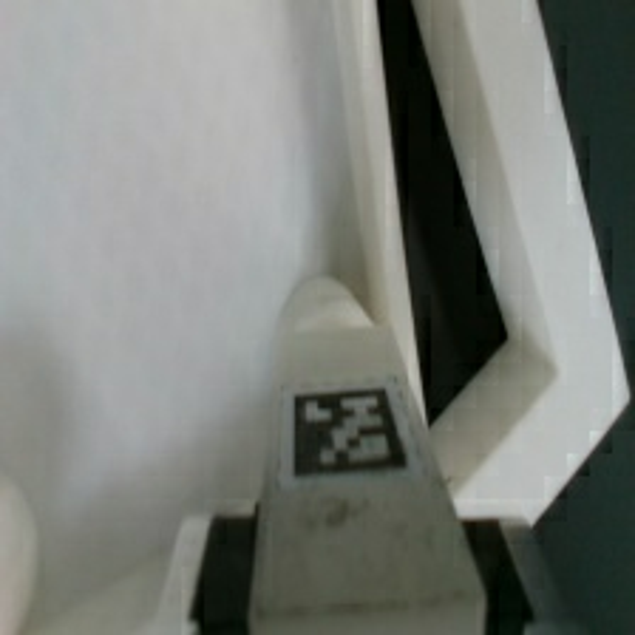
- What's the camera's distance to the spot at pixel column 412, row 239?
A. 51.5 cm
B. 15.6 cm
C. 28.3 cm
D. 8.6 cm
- B
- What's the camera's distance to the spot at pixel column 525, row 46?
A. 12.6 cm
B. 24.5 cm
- A
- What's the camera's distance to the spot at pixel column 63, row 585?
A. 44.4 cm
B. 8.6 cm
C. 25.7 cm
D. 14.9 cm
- D
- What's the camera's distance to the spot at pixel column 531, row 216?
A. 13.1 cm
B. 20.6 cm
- A
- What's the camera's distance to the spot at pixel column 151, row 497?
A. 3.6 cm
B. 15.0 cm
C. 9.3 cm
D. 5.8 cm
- B
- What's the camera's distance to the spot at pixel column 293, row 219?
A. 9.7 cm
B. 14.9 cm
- B
